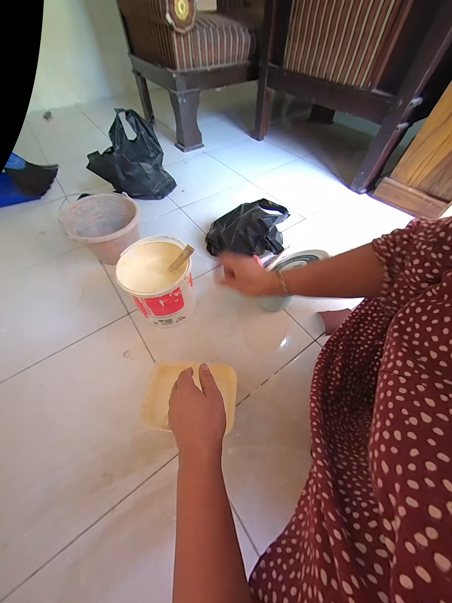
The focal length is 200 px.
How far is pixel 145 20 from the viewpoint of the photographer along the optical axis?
878 millimetres

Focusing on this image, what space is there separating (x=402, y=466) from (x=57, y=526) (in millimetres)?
588

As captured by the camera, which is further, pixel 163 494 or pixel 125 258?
pixel 125 258

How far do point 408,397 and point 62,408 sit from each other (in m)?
0.67

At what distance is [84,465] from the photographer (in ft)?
1.43

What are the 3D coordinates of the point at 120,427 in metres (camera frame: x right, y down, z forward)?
(-0.244, 0.291, 0.472)

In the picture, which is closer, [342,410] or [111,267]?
[342,410]

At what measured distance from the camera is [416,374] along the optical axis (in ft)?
0.62

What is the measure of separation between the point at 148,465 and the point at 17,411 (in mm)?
353

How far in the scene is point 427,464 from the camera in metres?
0.14

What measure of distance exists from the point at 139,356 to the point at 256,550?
1.499 ft

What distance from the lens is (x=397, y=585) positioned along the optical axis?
118mm

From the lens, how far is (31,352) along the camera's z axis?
58.2 cm

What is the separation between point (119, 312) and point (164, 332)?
0.17 m

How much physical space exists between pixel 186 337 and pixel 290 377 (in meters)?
0.30

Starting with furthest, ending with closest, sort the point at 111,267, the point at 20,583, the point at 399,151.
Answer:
the point at 399,151 → the point at 111,267 → the point at 20,583

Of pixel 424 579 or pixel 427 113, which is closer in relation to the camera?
pixel 424 579

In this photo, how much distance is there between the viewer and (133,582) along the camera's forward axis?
35.0cm

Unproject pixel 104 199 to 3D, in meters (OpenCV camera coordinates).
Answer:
(-0.423, -0.354, 0.708)

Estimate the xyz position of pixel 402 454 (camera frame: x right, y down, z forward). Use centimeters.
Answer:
(13.5, 11.7, 15.6)

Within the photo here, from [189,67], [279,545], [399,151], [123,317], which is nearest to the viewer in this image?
[279,545]

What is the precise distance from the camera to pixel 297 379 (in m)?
0.52

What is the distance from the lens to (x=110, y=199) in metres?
0.71
